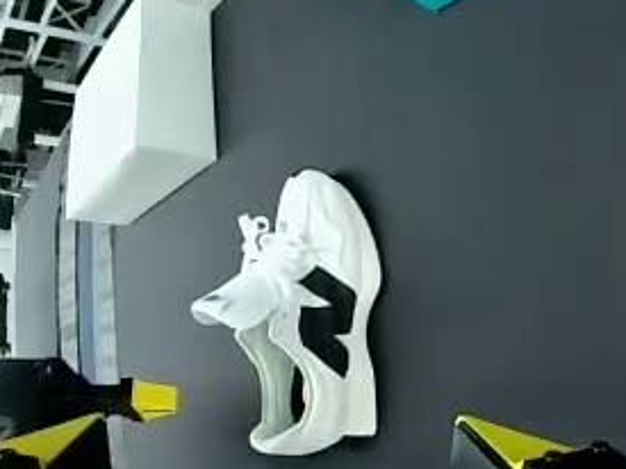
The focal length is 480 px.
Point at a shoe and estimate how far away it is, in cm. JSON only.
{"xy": [297, 306], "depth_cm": 43.8}
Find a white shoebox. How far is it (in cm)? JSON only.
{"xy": [144, 133], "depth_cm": 64.8}
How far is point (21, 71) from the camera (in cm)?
332.8
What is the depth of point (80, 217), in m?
0.900
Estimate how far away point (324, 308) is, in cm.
44.6
